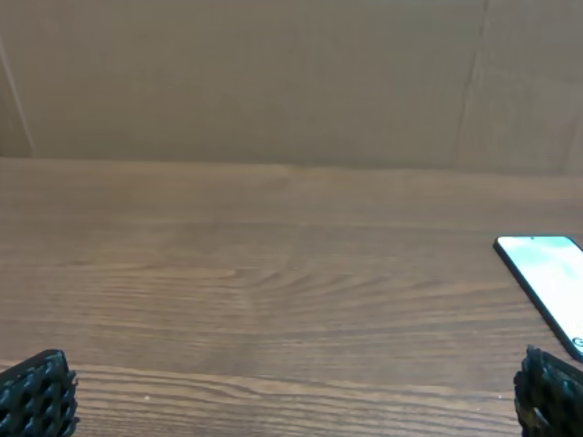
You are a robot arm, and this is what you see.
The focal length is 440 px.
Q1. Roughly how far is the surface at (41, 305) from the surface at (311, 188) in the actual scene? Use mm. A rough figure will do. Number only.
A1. 324

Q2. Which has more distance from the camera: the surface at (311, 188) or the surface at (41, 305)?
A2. surface at (311, 188)

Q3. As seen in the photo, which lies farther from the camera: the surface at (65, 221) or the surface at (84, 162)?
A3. surface at (84, 162)

